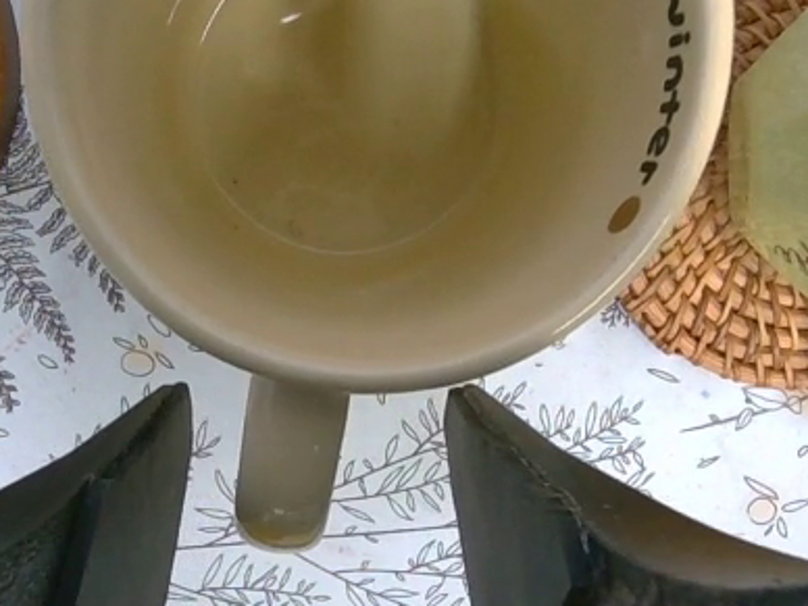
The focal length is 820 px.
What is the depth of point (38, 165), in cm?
19.2
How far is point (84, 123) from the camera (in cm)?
9.6
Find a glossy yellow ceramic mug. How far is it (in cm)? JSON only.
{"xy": [377, 61], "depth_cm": 17.8}
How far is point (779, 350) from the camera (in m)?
0.20
